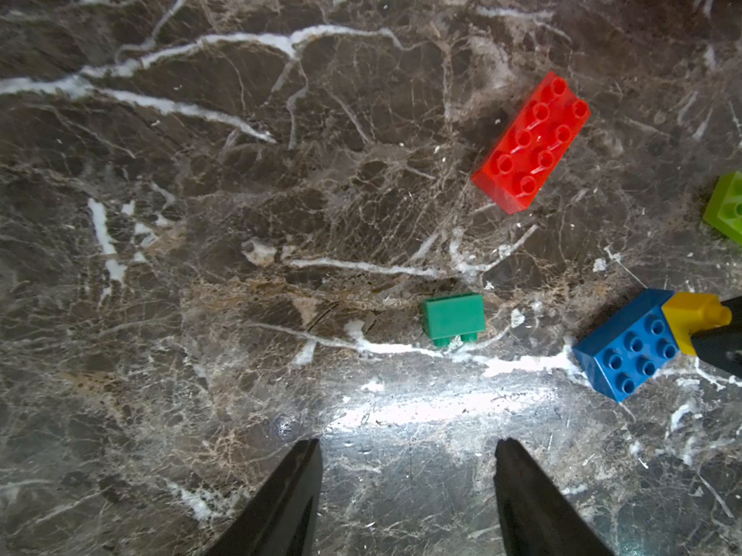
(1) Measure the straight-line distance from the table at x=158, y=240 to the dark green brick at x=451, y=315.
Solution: They're about 15.3 cm apart.
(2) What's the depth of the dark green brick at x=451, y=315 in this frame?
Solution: It's roughly 16.7 cm from the lens.
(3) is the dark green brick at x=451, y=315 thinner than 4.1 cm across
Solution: Yes.
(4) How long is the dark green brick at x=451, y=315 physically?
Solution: I make the dark green brick at x=451, y=315 about 3.4 cm.
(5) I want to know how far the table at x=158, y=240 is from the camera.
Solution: Approximately 15.6 cm.
